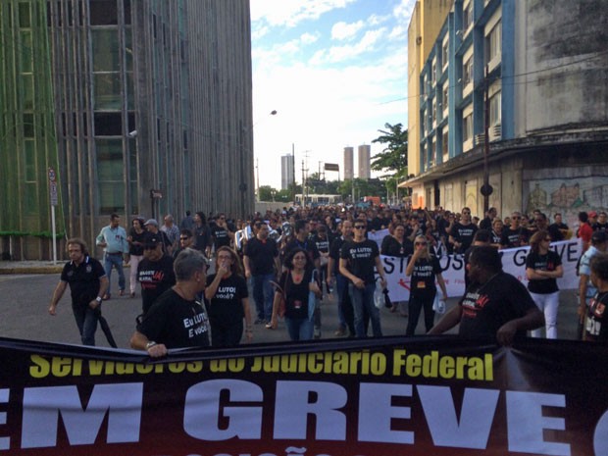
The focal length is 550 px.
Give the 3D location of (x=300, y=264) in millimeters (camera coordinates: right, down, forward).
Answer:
(-44, 466, 7082)

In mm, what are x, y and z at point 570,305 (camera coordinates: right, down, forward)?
(5300, 1542, 10977)

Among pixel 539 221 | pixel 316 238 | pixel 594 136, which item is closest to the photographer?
pixel 539 221

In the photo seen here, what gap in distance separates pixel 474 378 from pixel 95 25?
22.6 metres

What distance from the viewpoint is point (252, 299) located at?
40.2 ft

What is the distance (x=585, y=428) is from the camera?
338cm

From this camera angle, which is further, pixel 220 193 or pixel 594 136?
pixel 220 193

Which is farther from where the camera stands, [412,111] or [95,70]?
[412,111]

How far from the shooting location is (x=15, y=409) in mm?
3596

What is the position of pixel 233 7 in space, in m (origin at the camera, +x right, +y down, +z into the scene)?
(-5.77, -18.16, 45.38)

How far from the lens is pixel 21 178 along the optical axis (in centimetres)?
2178

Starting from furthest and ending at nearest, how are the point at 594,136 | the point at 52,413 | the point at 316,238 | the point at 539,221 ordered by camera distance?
the point at 594,136 > the point at 316,238 > the point at 539,221 > the point at 52,413

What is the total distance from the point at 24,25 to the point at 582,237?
840 inches

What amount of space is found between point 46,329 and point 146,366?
22.4ft

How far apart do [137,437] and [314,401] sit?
1.16m

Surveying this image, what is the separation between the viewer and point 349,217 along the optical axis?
1986 centimetres

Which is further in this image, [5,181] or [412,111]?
[412,111]

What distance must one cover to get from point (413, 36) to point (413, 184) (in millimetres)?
17076

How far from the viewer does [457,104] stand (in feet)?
122

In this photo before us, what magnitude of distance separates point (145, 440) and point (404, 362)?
5.74ft

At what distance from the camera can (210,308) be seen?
6.12m

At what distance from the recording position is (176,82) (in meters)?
27.7

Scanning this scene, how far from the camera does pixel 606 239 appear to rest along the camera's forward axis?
7195 mm
